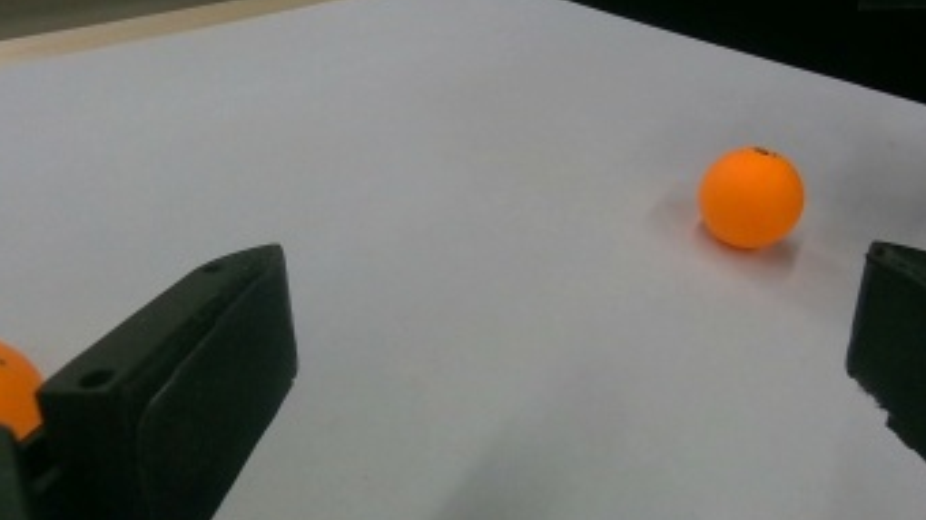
From the image, the width of the orange ball at pixel (753, 194) is estimated at 3.8 cm.
